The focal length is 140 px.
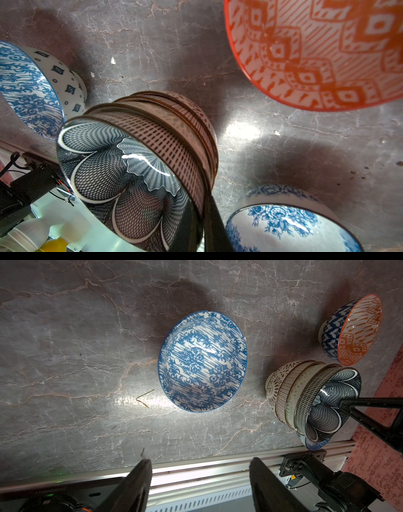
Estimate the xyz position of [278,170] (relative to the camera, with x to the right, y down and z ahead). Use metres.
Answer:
(0.097, 0.054, 0.173)

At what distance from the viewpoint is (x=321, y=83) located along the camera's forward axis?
98mm

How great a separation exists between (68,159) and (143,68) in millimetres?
116

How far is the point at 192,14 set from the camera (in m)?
0.137

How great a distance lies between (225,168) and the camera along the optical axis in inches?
7.75

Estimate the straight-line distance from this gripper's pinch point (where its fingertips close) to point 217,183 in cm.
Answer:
12.5

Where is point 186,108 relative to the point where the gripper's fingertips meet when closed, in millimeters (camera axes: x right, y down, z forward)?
(-10, -61, 16)

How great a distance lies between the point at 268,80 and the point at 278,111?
65mm

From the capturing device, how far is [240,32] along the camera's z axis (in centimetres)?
8.8

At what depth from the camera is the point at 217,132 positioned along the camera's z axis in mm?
179

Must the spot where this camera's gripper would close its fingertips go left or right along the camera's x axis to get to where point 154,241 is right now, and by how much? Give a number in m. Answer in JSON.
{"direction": "left", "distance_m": 0.040}

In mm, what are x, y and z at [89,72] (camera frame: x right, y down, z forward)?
(-160, -69, 206)

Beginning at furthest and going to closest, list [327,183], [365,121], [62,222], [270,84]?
1. [62,222]
2. [327,183]
3. [365,121]
4. [270,84]

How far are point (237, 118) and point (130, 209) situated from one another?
141 millimetres

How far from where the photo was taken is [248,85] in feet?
0.479

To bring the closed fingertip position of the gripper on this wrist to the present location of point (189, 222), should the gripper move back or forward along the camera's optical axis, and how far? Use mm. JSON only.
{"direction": "back", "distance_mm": 25}

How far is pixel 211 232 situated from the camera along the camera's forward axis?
0.065 m

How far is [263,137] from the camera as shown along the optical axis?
163 mm

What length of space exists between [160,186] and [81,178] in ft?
0.224

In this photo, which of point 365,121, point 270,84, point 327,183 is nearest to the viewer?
point 270,84

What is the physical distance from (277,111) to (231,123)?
50 mm

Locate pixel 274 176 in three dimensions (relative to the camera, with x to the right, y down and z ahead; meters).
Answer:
(0.096, 0.063, 0.178)

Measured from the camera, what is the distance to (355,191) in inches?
6.08

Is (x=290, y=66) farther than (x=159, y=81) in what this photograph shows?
No

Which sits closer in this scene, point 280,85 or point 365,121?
point 280,85

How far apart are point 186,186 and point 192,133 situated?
0.036m

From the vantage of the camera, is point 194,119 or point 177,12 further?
point 177,12
